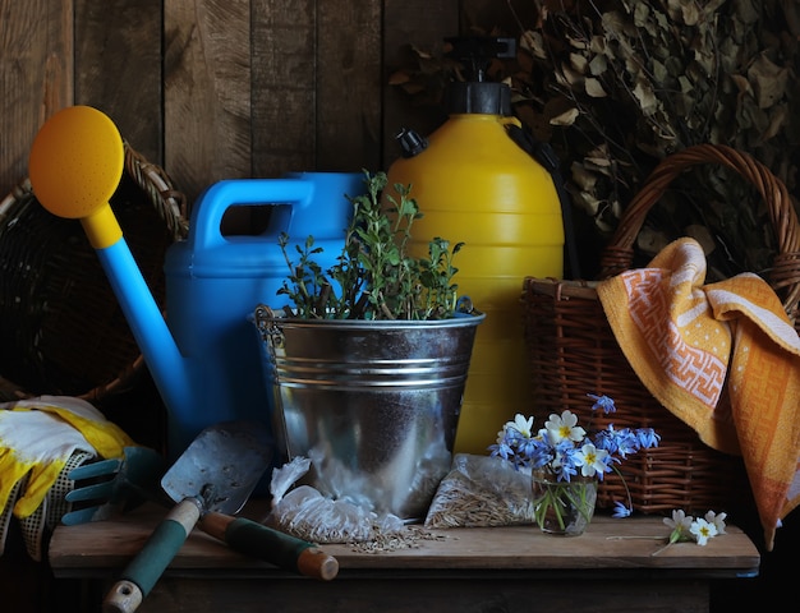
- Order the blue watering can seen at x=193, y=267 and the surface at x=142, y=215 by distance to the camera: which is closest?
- the blue watering can seen at x=193, y=267
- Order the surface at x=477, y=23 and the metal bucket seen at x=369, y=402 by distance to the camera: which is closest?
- the metal bucket seen at x=369, y=402
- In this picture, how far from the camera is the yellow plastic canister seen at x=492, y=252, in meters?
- 1.791 m
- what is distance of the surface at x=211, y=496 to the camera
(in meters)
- 1.643 m
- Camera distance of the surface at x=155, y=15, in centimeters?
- 202.2 cm
